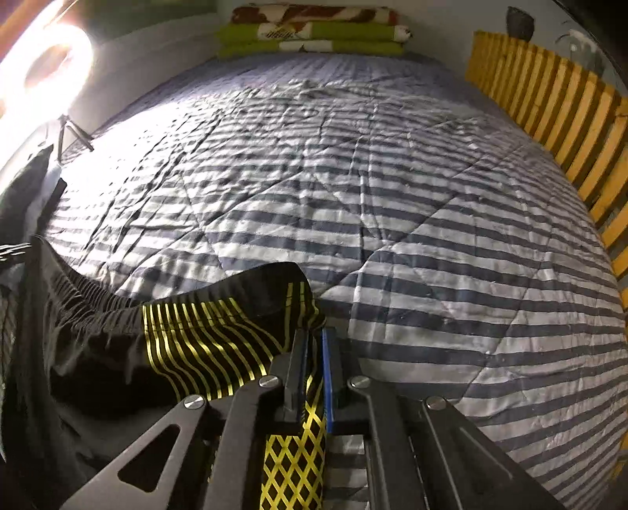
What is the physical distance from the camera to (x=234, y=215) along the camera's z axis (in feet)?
0.673

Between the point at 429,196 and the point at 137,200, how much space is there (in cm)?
33.4

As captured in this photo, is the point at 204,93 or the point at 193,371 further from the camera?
the point at 204,93

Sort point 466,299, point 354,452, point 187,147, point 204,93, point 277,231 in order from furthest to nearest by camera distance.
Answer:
point 204,93 > point 187,147 > point 277,231 > point 466,299 > point 354,452

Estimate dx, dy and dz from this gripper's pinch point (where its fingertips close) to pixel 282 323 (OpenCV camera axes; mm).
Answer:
(-19, -4, 4)

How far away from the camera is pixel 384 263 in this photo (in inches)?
6.72

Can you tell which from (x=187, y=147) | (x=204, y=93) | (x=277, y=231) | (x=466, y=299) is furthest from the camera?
(x=204, y=93)

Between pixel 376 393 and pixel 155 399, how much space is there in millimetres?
146

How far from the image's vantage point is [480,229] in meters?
0.180

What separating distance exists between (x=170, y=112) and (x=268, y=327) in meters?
0.586

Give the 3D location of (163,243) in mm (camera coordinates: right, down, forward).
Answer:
(-143, -22, 195)

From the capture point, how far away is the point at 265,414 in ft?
0.209

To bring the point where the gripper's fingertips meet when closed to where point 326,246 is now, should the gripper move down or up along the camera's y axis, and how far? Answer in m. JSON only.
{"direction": "up", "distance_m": 0.052}

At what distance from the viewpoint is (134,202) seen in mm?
234

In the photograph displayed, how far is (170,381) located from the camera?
0.394 feet

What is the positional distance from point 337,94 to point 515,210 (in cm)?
35.4

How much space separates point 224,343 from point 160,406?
7.2 centimetres

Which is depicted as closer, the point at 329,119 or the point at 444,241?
the point at 444,241

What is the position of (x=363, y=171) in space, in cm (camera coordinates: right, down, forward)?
(4.8, -9.6, 22.6)

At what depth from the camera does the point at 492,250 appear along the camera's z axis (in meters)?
0.168

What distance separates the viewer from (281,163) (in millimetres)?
243

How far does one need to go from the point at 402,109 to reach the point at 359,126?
118mm

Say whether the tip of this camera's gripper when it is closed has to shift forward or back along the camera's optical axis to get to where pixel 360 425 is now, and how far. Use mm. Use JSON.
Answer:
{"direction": "back", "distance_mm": 68}

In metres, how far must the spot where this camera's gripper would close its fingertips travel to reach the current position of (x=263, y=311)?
0.033

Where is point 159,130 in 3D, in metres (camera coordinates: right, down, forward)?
(-0.315, -0.276, 0.353)

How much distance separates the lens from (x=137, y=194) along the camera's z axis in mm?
241

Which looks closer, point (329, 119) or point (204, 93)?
point (329, 119)
